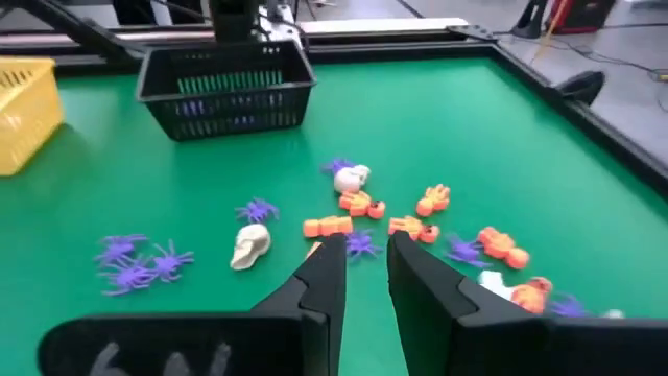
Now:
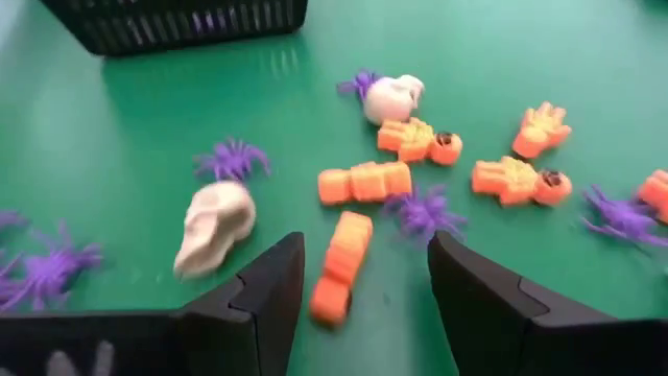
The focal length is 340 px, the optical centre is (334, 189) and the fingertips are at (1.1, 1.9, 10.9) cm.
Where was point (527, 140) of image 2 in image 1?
[422, 206]
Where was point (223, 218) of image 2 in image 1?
[255, 243]
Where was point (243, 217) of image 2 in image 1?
[264, 243]
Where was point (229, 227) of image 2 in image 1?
[257, 247]
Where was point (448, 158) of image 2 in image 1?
[376, 215]
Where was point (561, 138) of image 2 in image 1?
[441, 206]
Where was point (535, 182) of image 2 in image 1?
[420, 230]
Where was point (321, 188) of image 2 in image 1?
[305, 229]
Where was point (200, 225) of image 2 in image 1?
[244, 245]
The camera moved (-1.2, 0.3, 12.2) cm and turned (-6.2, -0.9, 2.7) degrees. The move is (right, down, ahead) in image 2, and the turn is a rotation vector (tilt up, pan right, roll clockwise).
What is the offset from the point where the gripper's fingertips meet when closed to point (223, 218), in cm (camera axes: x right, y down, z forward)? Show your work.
Same point in image 1: (255, 243)
Lens distortion: small
Corrected for the turn = (255, 243) rotated by (6.2, 0.9, -2.7) degrees = (263, 209)
Disparity in x = 263 - 223 = 40 px
Pixels from centre = 263 - 334 = -71 px
Depth = (focal length * move right - pixels from centre * move ahead) / disparity = (340 * (-1.2) - (-71) * 12.2) / 40 = (-408 - (-866.2)) / 40 = 458.2 / 40 = 11.5 cm
Right of the camera = (x - centre x) * depth / focal length = (223 - 334) * 11.5 / 340 = -3.8 cm
Down from the camera = (y - centre y) * depth / focal length = (218 - 189) * 11.5 / 340 = 1.0 cm
Offset = (right, down, depth) - fingertips = (-3.8, 1.0, 11.5) - (1.1, 1.9, 10.9) = (-4.9, -0.9, 0.6) cm
Between the fingers? maybe
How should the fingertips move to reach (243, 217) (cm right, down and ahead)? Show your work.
Same point in image 1: (264, 243)
Lens distortion: small
Corrected for the turn = (264, 243) rotated by (6.2, 0.9, -2.7) degrees = (272, 209)
Disparity in x = 272 - 243 = 29 px
Pixels from centre = 272 - 334 = -62 px
Depth = (focal length * move right - pixels from centre * move ahead) / disparity = (340 * (-1.2) - (-62) * 12.2) / 29 = (-408 - (-756.4)) / 29 = 348.4 / 29 = 12.0 cm
Right of the camera = (x - centre x) * depth / focal length = (243 - 334) * 12.0 / 340 = -3.2 cm
Down from the camera = (y - centre y) * depth / focal length = (217 - 189) * 12.0 / 340 = 1.0 cm
Offset = (right, down, depth) - fingertips = (-3.2, 1.0, 12.0) - (1.1, 1.9, 10.9) = (-4.3, -0.9, 1.1) cm
Between the fingers? maybe
